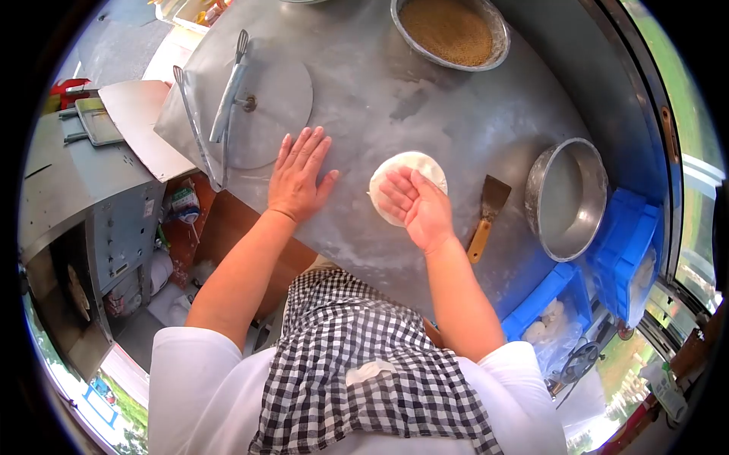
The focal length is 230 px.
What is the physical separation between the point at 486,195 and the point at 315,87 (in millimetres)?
392

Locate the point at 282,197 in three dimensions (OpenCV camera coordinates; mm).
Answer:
(-156, -74, 374)

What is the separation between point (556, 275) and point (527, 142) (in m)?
0.380

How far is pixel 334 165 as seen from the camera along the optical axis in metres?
0.403

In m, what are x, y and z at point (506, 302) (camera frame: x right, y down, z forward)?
(0.373, 0.174, 0.567)

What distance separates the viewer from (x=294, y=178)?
363 millimetres

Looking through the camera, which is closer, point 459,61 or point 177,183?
point 459,61

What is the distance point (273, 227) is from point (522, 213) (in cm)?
51.9

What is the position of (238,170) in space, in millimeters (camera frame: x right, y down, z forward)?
(-266, -139, 388)

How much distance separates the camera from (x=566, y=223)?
45.1 centimetres

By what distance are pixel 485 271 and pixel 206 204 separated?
1.247 m

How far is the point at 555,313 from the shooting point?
1.906ft

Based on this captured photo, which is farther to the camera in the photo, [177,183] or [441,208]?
[177,183]

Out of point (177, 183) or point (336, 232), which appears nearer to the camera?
point (336, 232)

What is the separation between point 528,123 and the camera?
379 mm

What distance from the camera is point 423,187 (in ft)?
1.233

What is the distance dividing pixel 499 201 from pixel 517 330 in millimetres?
354

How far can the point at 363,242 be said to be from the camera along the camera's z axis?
46.5cm

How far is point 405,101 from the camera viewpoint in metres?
0.364

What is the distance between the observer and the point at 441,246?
0.366 meters

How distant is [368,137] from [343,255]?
23.5 centimetres
